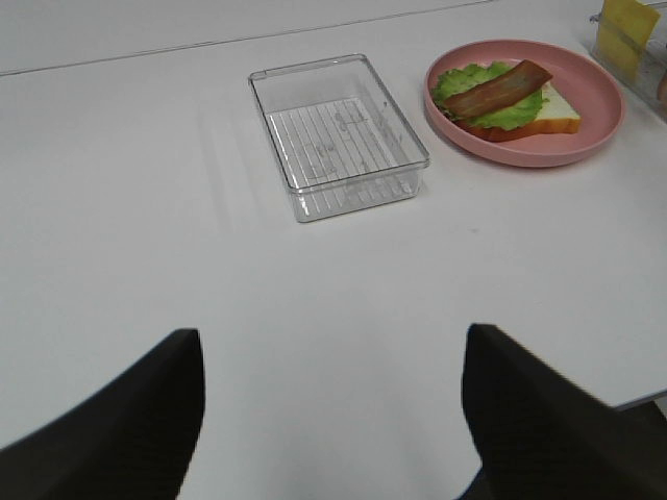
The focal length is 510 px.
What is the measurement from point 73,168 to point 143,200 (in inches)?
3.65

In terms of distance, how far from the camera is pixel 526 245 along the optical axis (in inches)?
18.11

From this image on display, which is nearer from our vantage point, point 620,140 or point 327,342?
point 327,342

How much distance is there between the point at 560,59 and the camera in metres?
0.61

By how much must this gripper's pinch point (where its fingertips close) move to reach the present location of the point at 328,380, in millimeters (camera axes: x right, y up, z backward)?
(-2, -81, -256)

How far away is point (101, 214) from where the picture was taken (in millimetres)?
486

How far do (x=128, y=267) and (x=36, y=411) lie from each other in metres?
0.13

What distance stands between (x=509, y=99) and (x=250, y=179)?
0.930ft

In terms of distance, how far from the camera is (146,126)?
0.57 meters

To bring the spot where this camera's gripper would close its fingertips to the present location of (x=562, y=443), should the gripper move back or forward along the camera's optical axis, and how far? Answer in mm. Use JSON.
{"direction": "back", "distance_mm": 45}

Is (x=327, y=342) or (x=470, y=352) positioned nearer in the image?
(x=470, y=352)

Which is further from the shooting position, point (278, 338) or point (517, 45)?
point (517, 45)

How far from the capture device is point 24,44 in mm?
684

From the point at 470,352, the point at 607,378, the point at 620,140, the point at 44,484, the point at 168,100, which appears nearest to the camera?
the point at 44,484

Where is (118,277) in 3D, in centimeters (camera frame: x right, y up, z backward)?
(-18.1, -4.3, -43.8)

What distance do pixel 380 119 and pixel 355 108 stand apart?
0.157 feet

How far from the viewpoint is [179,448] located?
0.10m

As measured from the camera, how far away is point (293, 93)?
580 mm

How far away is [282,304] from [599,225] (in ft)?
0.98

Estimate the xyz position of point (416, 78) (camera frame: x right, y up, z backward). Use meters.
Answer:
(0.104, 0.182, -0.633)

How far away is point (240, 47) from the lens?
68.0cm

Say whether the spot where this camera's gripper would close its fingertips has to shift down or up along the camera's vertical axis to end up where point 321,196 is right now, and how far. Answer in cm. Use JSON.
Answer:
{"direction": "up", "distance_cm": 5.9}

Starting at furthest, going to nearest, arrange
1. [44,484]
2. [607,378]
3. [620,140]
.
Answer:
1. [620,140]
2. [607,378]
3. [44,484]

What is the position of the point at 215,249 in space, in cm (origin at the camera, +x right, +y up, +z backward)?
(-10.4, -2.0, -45.8)

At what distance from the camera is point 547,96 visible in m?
0.56

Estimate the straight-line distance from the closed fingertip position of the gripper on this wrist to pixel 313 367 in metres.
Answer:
0.27

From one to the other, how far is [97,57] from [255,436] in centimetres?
53.5
